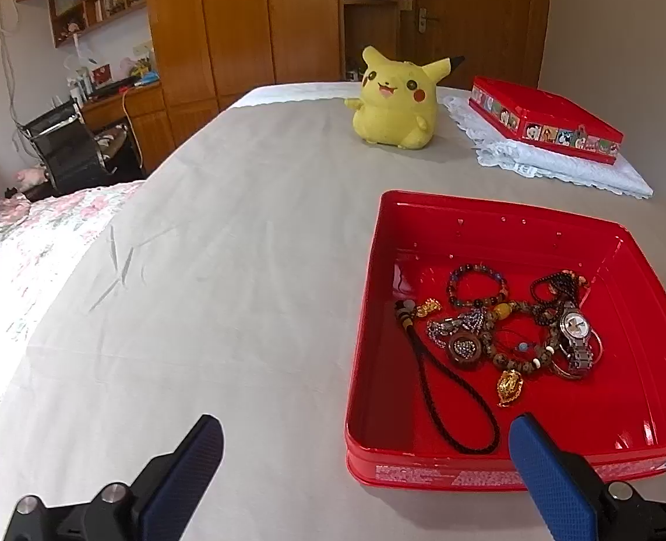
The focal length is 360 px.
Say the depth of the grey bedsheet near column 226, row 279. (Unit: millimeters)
334

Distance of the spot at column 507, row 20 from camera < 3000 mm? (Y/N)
Y

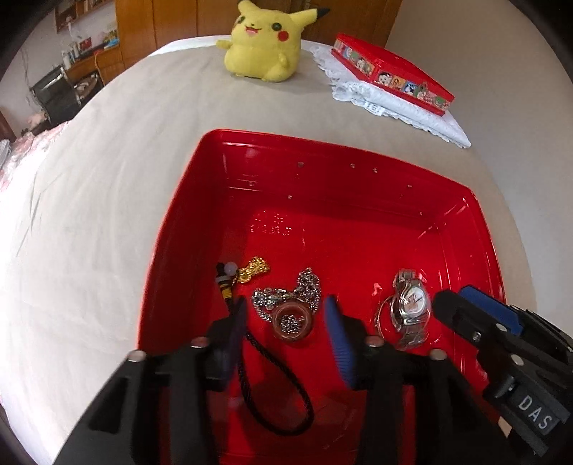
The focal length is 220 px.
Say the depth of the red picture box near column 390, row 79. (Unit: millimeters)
291

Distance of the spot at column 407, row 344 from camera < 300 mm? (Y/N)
Y

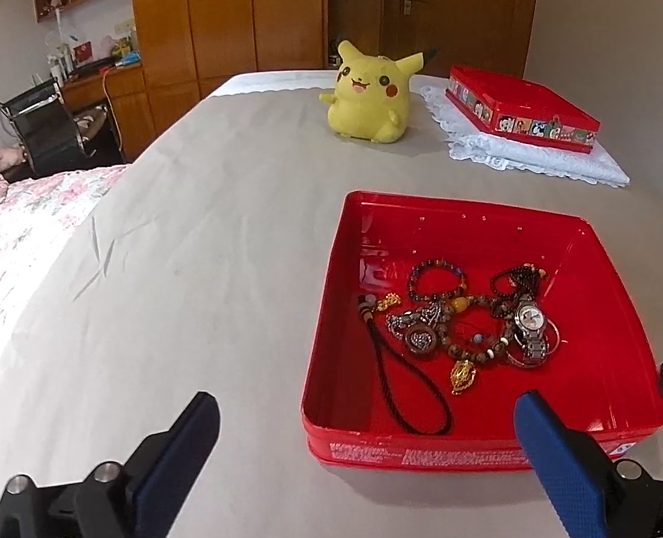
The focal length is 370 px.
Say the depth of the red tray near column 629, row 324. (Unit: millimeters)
225

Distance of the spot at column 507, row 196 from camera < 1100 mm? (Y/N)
Y

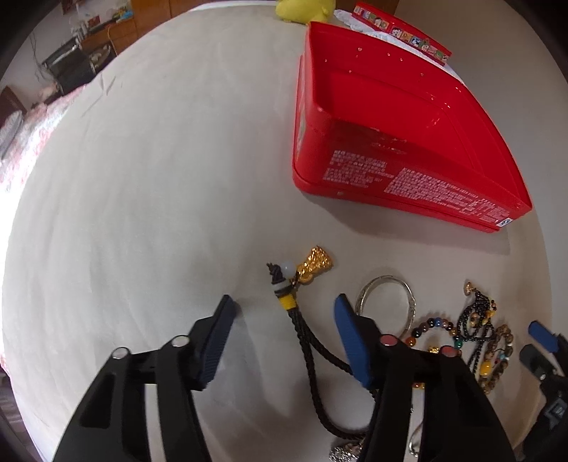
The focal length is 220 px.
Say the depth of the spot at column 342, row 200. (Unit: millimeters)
152

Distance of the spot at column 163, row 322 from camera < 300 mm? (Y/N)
Y

